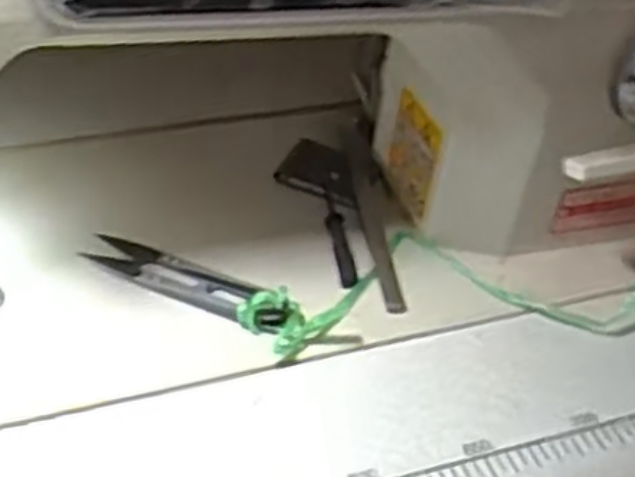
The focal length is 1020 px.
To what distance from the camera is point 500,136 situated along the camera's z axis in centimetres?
44.8

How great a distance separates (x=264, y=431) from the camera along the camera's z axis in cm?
39.6

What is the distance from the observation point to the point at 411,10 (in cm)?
37.2

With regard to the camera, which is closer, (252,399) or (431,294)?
(252,399)

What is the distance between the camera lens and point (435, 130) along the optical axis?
0.460 meters

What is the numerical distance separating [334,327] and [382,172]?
0.354 feet

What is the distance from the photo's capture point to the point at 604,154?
0.440 meters

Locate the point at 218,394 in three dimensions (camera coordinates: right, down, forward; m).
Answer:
(-0.040, 0.062, 0.408)

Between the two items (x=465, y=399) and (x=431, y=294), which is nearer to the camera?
(x=465, y=399)

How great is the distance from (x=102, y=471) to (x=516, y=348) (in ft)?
0.594

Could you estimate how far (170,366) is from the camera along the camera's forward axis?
416 millimetres

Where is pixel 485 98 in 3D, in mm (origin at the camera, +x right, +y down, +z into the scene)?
(73, -60, 438)

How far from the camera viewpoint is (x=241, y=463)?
384 mm

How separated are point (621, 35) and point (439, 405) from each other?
0.169 m

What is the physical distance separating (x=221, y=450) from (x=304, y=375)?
0.166 feet

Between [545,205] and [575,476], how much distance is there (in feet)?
0.429

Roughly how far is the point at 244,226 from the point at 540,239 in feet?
0.464

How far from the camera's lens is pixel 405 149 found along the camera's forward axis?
0.491 m

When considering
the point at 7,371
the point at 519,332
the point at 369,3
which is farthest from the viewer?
the point at 519,332

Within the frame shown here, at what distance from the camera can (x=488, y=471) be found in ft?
1.288

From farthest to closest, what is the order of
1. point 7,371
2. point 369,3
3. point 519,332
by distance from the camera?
point 519,332
point 7,371
point 369,3

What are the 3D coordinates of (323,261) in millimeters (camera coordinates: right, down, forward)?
(3, 11, 469)
